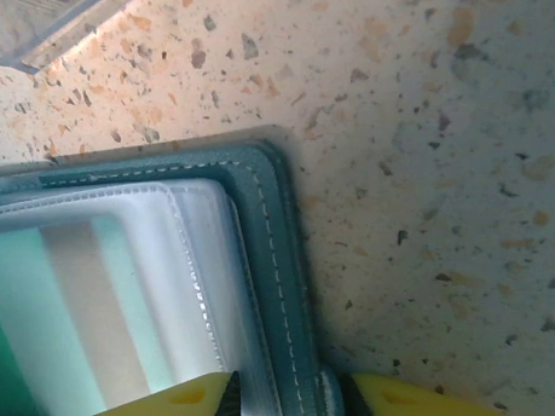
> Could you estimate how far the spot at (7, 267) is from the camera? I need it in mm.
The spot at (7, 267) sits about 100 mm away.
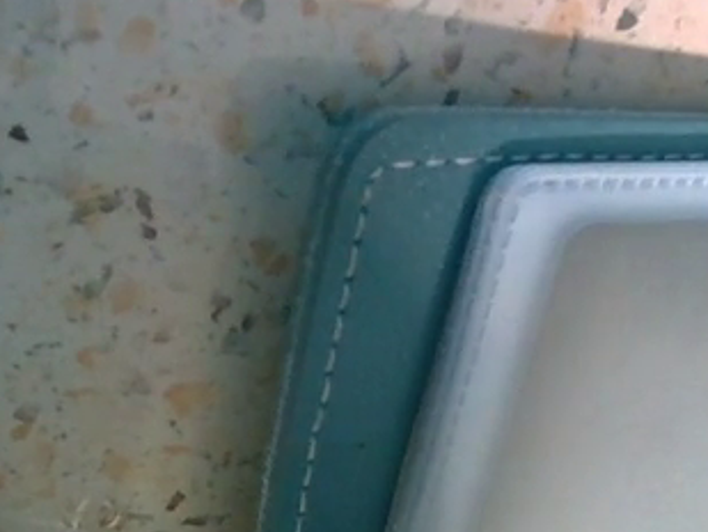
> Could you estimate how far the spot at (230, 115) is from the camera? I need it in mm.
The spot at (230, 115) sits about 72 mm away.
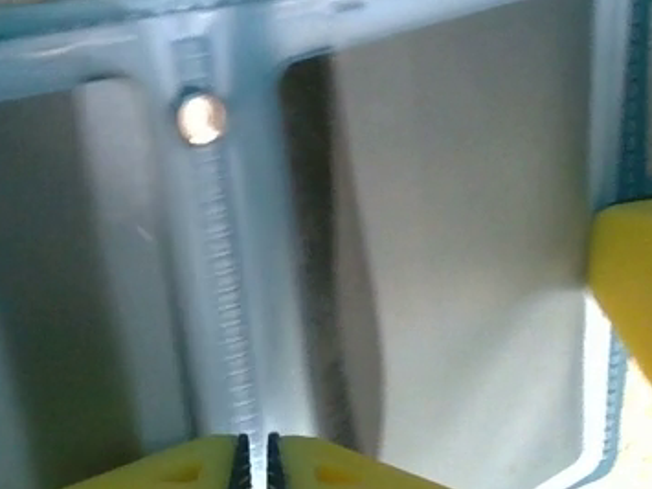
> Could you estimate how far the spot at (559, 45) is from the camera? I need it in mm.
The spot at (559, 45) sits about 106 mm away.
